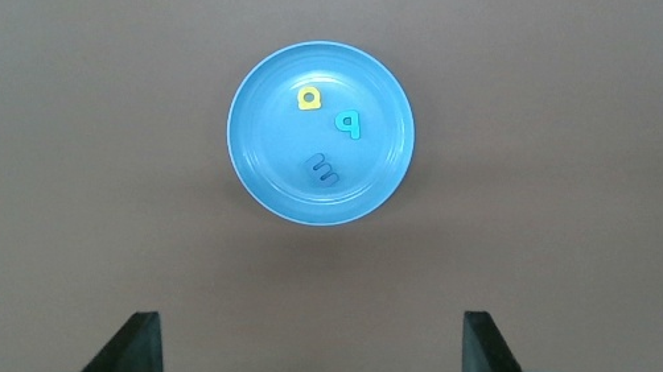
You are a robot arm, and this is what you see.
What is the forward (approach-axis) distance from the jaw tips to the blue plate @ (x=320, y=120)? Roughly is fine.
roughly 40 cm

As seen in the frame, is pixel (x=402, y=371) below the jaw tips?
yes

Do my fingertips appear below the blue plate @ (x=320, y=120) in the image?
yes

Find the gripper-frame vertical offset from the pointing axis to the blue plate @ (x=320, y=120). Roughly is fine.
4 cm up

